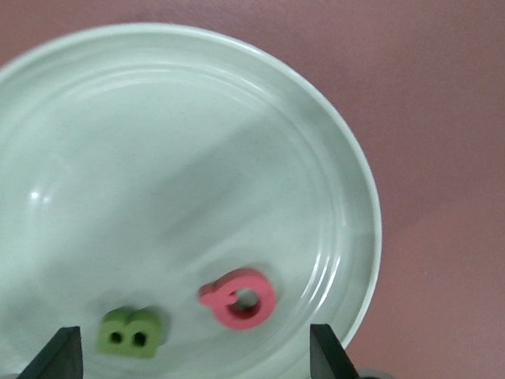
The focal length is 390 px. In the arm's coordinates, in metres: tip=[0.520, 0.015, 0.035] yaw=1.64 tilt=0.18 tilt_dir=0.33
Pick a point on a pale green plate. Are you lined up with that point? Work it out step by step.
Pale green plate: at (148, 150)
Where the gripper would land: (196, 287)
Offset right in the picture ≈ -0.019 m
Offset up in the picture ≈ 0.071 m
Picture right, in the arm's axes = (cos(yaw), sin(yaw)) = (cos(1.64), sin(1.64)) = (-0.069, 0.998)
Picture up, in the arm's axes = (-sin(yaw), cos(yaw)) = (-0.998, -0.069)
Move = offset right · picture right + offset up · picture up = -0.019 · (-0.069, 0.998) + 0.071 · (-0.998, -0.069) = (-0.070, -0.024) m
New position = tip + move = (0.520, 0.015) + (-0.070, -0.024) = (0.450, -0.009) m
Distance to move = √((-0.070)² + (-0.024)²) = 0.074 m
Lined up (within 0.02 m)? 0.074 ≥ 0.02, so no
